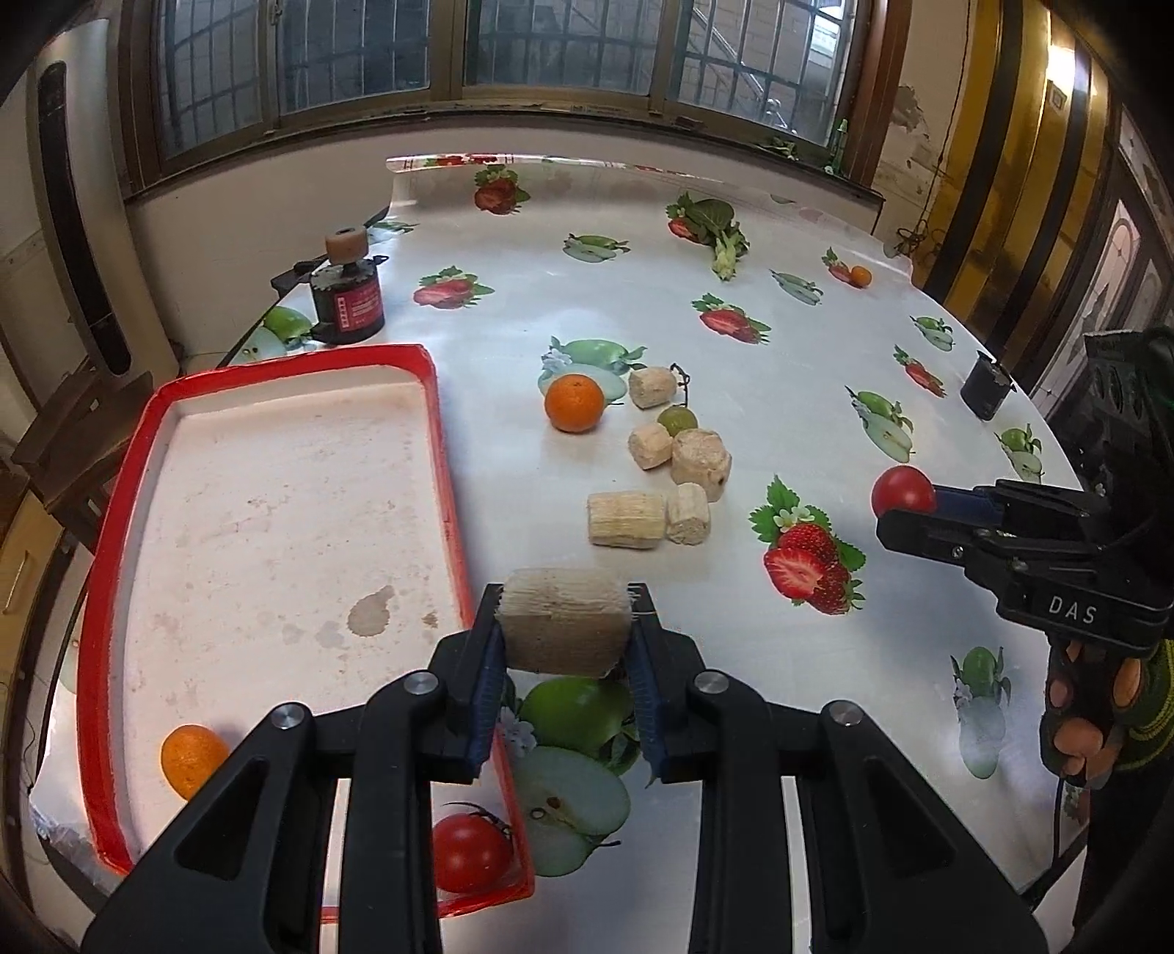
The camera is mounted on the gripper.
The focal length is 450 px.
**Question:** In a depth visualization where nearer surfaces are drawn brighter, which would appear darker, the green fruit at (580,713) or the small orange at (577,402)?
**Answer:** the small orange

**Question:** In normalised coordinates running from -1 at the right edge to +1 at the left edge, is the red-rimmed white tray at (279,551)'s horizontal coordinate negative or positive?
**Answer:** positive

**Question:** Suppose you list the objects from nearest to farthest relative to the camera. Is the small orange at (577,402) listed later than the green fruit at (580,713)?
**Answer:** yes

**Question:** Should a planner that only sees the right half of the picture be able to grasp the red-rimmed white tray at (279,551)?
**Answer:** no

